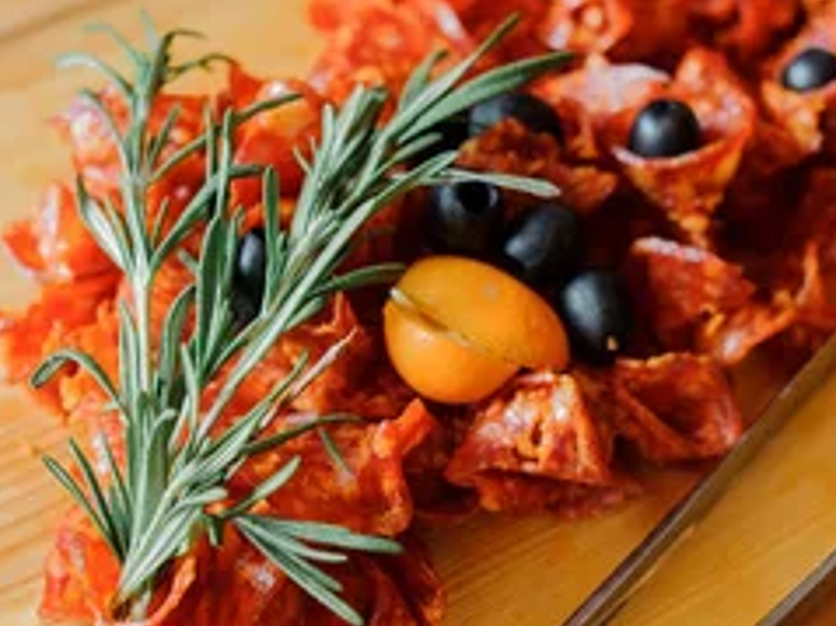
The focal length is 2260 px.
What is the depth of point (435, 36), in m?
0.540
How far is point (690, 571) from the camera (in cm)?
49.0
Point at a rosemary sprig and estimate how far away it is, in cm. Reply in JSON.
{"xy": [215, 313], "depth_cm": 44.0}
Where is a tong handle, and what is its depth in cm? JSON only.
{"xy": [662, 540], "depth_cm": 48.3}
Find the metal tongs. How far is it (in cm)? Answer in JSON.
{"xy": [603, 617], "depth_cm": 47.3}
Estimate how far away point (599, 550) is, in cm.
49.4
